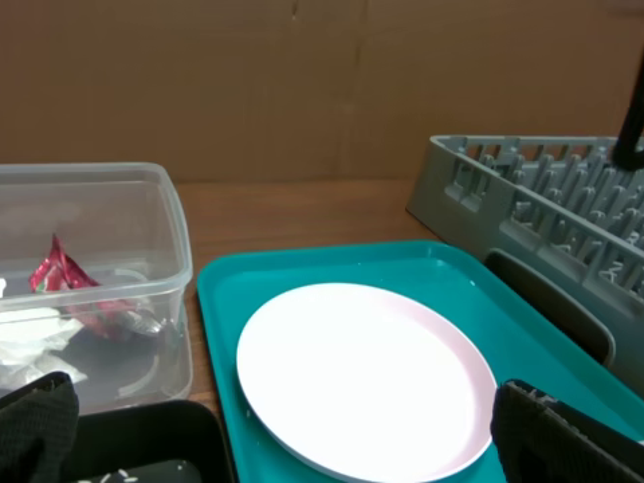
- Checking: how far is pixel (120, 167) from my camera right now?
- Pixel (120, 167) sits about 356 millimetres away.
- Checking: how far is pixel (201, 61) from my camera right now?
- Pixel (201, 61) sits about 528 millimetres away.
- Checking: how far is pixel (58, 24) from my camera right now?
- Pixel (58, 24) sits about 454 millimetres away.
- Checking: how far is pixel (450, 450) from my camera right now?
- Pixel (450, 450) sits about 280 millimetres away.
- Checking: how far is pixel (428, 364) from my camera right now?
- Pixel (428, 364) sits about 347 millimetres away.
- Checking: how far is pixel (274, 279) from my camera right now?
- Pixel (274, 279) sits about 423 millimetres away.
